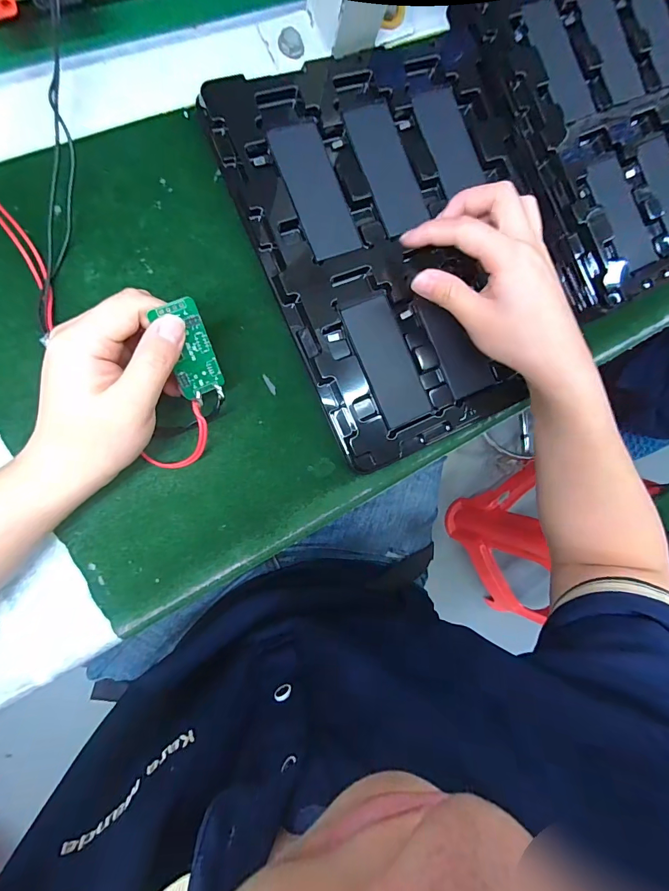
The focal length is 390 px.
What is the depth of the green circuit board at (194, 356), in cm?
21.6
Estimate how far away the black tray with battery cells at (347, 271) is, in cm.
28.6
